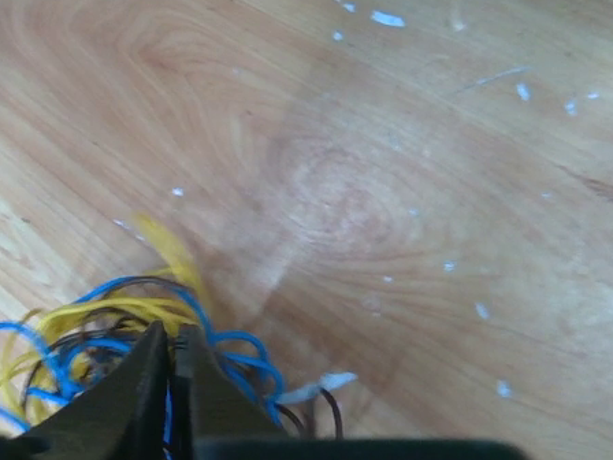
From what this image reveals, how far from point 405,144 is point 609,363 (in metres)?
0.072

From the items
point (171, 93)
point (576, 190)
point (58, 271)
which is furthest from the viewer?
point (58, 271)

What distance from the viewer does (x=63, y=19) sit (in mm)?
194

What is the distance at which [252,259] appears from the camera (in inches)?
7.12

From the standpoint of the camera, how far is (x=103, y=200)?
19.7 centimetres

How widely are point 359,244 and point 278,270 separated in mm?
26

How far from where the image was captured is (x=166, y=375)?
113 mm

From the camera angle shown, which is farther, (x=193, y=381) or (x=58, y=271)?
(x=58, y=271)

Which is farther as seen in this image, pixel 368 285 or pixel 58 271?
pixel 58 271

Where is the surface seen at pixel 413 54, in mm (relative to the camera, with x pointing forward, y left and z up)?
(160, -26, 45)

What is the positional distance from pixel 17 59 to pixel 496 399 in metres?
0.192

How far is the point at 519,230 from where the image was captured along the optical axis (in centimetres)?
15.6

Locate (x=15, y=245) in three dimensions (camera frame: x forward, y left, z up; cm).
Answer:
(21.3, 11.2, -0.6)

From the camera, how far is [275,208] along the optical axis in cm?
17.6

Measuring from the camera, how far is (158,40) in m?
0.183

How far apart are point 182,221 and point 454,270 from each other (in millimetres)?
83

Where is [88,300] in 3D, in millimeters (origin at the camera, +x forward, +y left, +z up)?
(198, 77, -25)

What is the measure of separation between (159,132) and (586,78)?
11.6cm

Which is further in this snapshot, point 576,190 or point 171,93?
point 171,93

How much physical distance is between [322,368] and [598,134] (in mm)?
92

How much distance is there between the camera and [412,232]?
0.165 m

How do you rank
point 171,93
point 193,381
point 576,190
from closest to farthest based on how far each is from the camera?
1. point 193,381
2. point 576,190
3. point 171,93

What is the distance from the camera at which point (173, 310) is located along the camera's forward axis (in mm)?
186
